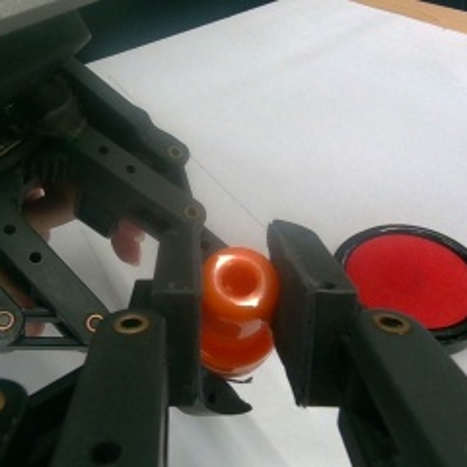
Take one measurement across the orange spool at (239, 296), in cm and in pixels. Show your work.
True size ≈ 2.8 cm
Endpoints: (237, 374), (241, 248)
Apparent size = √((241 - 237)² + (374 - 248)²) = 126 px
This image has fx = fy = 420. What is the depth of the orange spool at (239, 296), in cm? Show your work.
Distance = focal length · true size / apparent size = 420 · 2.8 / 126 = 9.3 cm
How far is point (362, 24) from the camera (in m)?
0.434
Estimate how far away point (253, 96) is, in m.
0.359
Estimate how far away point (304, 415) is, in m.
0.167
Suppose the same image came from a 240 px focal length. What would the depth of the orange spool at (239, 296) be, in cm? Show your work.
Distance = focal length · true size / apparent size = 240 · 2.8 / 126 = 5.3 cm
